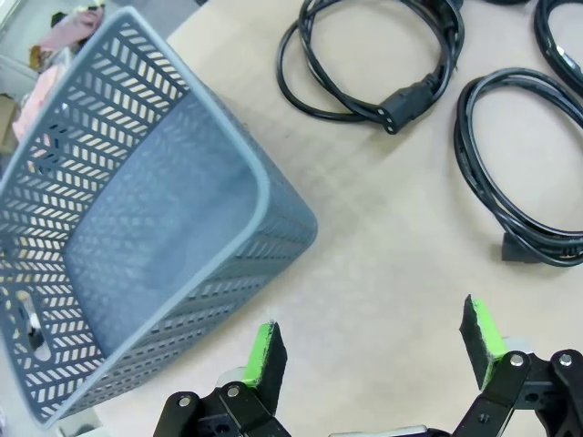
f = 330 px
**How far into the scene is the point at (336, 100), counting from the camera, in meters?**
about 0.265 m

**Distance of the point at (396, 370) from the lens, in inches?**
about 8.8 in

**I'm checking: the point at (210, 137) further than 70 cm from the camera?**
no

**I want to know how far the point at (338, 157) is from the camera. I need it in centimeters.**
about 25.9 cm

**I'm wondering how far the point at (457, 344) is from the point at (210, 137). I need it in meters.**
about 0.274 m

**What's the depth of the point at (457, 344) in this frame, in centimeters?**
about 21.3 cm

